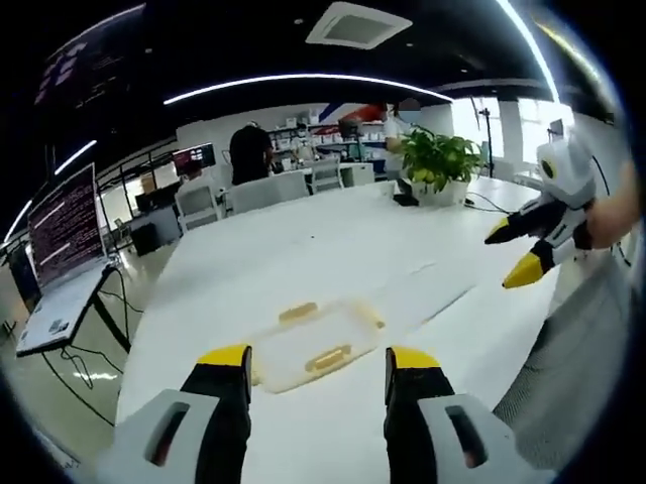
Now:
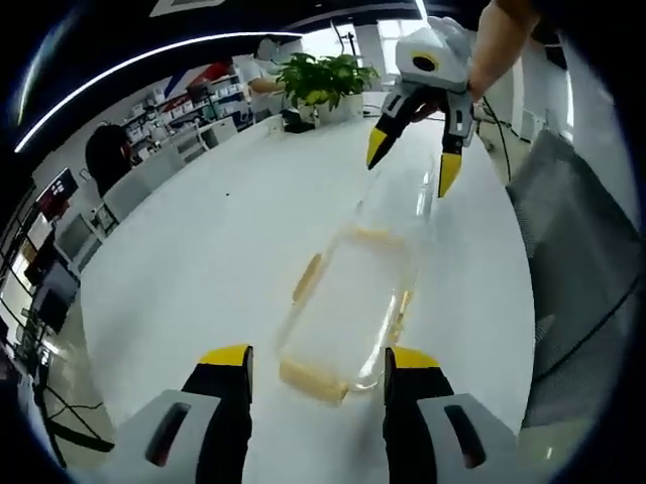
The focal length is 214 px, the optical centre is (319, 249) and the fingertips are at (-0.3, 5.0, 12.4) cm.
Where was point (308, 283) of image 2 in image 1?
[295, 317]
